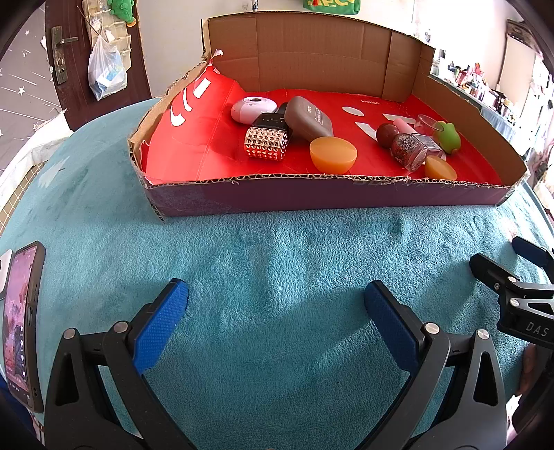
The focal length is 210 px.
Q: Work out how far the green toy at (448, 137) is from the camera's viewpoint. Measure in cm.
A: About 18.6 cm
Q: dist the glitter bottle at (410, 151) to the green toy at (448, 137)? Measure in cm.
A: About 10.9 cm
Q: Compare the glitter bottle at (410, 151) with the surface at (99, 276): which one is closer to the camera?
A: The surface at (99, 276)
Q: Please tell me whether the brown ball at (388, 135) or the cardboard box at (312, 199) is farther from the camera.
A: The brown ball
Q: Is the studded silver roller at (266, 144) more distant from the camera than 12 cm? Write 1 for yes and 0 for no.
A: 1
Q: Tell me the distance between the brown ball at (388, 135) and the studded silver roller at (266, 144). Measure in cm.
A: About 12.2 cm
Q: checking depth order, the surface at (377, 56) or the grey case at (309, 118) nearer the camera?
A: The grey case at (309, 118)
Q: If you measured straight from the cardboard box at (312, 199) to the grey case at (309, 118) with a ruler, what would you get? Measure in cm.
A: About 8.0 cm
